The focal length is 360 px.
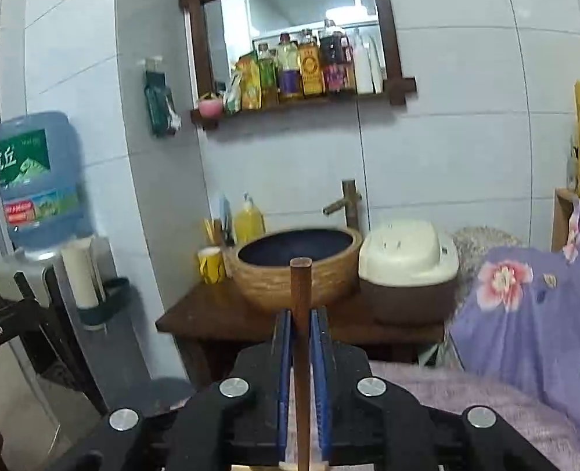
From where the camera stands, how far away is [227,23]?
1121mm

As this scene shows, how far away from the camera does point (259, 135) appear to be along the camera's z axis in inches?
47.68

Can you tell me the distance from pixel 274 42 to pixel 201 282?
87.0 centimetres

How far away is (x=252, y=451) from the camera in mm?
63

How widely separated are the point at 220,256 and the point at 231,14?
34.58 inches

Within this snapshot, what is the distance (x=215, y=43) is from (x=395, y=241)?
0.958 metres

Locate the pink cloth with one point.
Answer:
(502, 396)

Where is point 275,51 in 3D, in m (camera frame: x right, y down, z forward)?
(-0.050, -0.596, 1.051)

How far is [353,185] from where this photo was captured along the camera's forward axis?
1.098 m

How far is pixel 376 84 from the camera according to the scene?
998 millimetres

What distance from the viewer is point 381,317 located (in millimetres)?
795

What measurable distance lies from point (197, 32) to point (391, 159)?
2.741ft

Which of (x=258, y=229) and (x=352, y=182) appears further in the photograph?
(x=258, y=229)

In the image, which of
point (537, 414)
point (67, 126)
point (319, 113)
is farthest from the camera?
point (319, 113)

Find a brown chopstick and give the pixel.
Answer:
(301, 294)

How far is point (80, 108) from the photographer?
2.975ft

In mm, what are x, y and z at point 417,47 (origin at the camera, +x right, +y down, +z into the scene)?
(409, -605, 984)

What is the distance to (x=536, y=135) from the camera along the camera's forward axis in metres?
0.957

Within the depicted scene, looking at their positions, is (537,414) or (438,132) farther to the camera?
(438,132)
